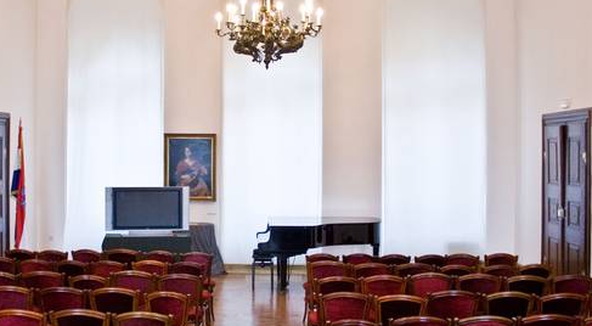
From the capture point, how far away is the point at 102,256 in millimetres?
9995

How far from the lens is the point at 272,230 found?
11.7 m

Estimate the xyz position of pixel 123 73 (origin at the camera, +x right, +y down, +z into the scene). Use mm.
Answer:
(-3709, -1919, 15339)

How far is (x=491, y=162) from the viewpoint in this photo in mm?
14964

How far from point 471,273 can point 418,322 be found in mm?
3567

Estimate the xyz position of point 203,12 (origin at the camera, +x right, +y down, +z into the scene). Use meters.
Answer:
(-1.92, -3.12, 14.92)

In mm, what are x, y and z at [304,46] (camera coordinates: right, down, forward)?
(176, -2464, 15419)

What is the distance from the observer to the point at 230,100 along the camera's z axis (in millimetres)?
15389

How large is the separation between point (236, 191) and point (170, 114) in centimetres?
214

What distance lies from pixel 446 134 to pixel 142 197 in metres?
6.46

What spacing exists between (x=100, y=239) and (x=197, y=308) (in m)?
8.05

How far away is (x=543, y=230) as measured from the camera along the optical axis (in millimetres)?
13413

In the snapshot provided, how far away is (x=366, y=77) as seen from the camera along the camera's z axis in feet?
49.3

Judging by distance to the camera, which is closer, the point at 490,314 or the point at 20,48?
the point at 490,314

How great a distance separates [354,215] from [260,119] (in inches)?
110

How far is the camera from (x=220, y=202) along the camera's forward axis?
15.0 m

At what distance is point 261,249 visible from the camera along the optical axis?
1179 centimetres

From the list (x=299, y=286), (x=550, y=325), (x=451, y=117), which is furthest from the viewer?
(x=451, y=117)

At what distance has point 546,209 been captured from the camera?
13.3 m

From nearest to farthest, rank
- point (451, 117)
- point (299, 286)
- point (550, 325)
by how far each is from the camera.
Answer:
point (550, 325)
point (299, 286)
point (451, 117)

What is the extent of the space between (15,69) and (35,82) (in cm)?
121

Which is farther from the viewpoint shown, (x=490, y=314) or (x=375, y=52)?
(x=375, y=52)
